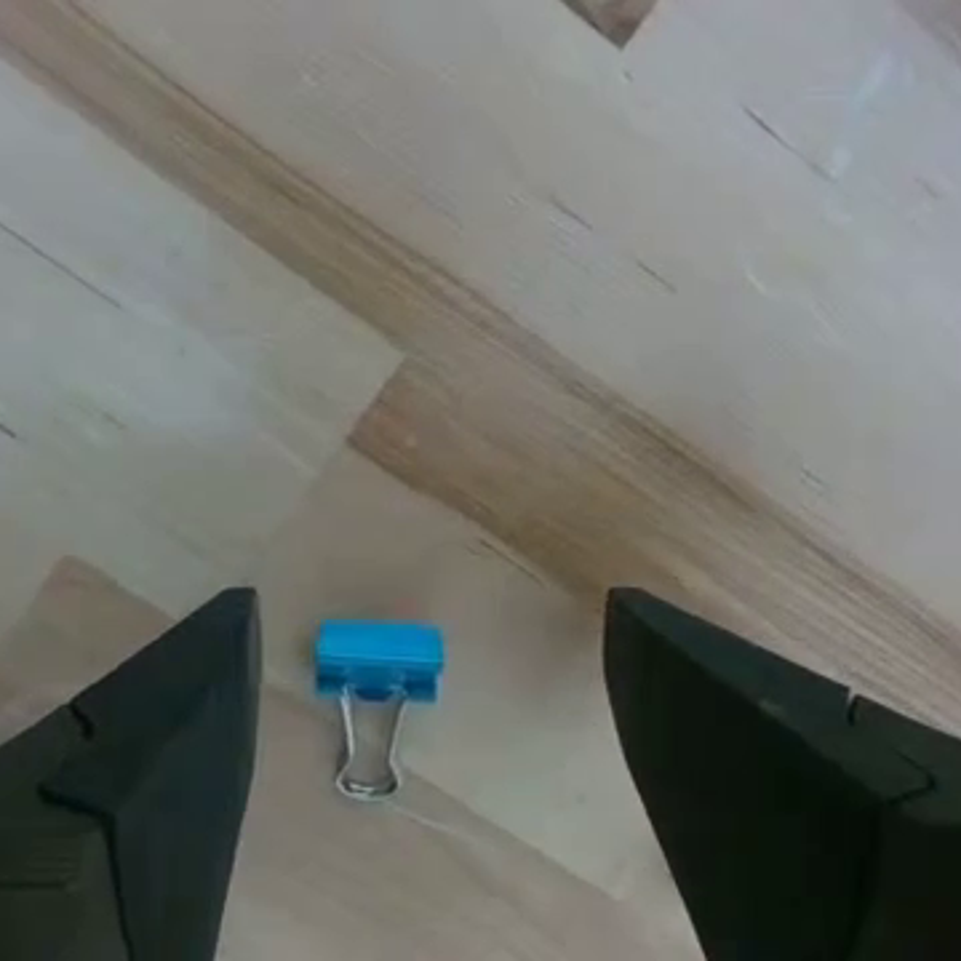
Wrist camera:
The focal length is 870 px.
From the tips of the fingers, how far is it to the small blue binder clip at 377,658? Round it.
0.01 metres
